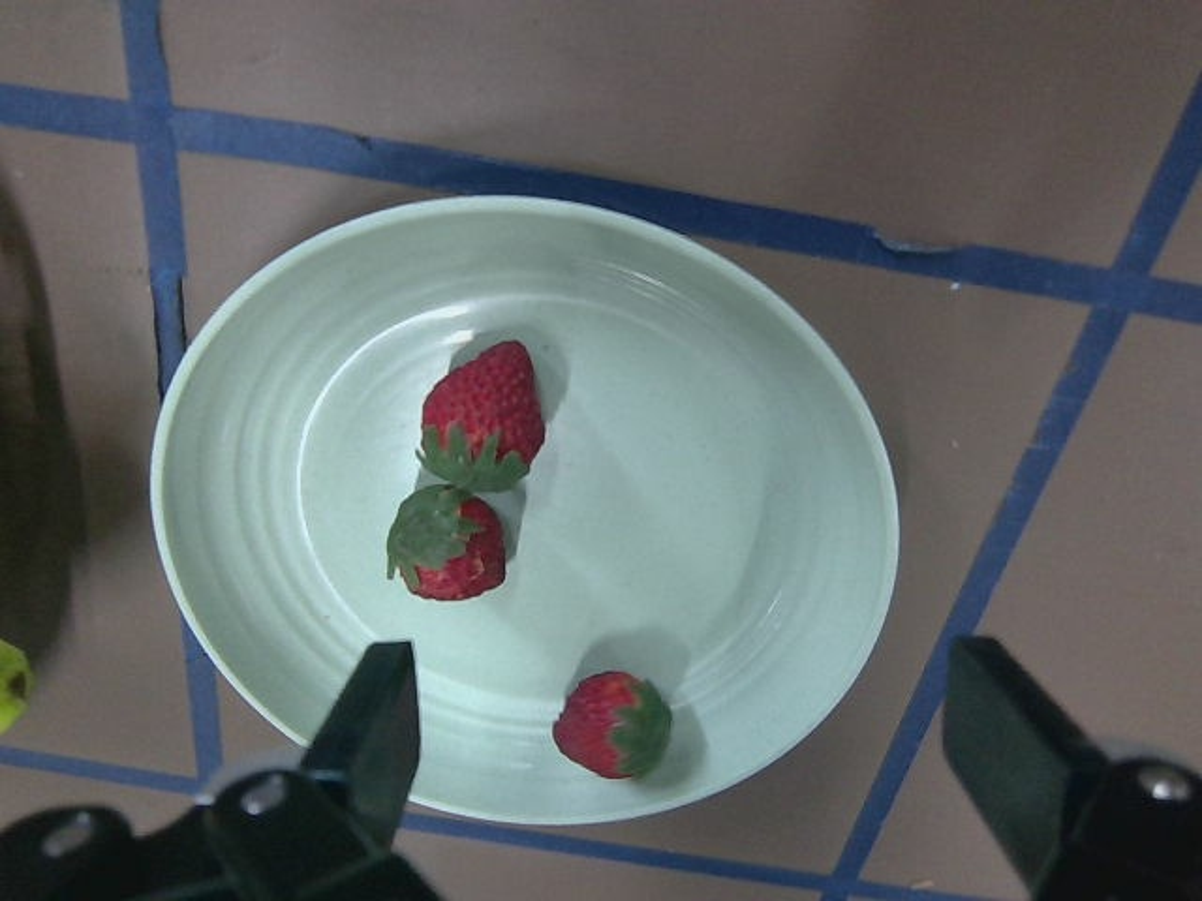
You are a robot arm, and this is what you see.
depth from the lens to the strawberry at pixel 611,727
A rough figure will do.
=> It's about 26 cm away.
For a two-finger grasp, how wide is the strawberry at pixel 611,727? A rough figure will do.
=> I'd put it at 3 cm.
